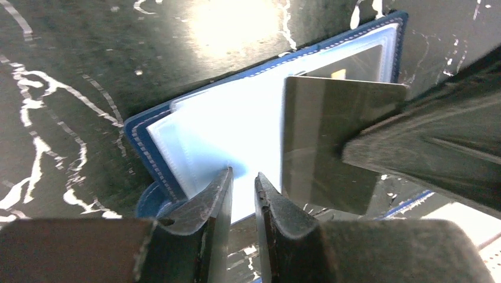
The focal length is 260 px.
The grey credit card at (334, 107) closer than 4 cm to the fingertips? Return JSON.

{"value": false}

